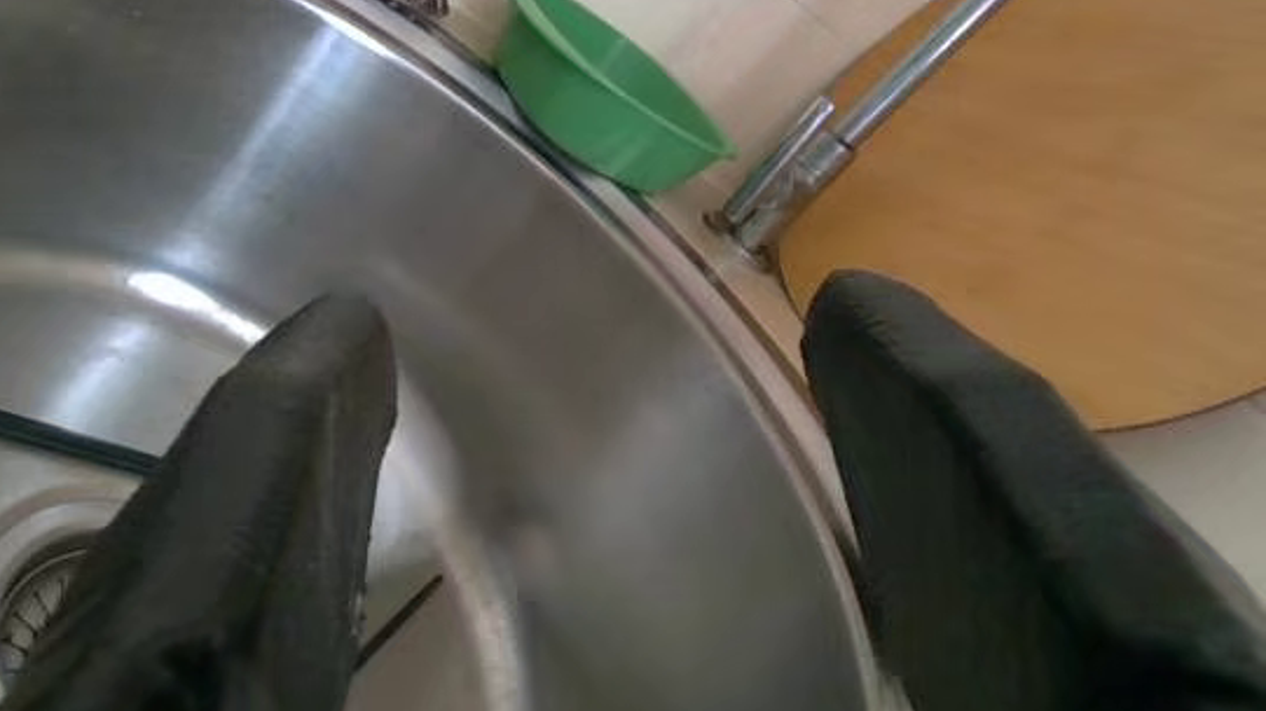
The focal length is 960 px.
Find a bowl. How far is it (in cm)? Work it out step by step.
Position in the image: (588, 87)
Edge pixels: (510, 23), (692, 174)
Apparent size = sqrt((692 - 510)^2 + (174 - 23)^2) = 236 px
Physical size ≈ 11.4 cm
Depth = focal length * physical size / apparent size = 960 * 11.4 / 236 = 46.4 cm
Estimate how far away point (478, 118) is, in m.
0.432
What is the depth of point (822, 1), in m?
0.554
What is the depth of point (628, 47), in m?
0.539
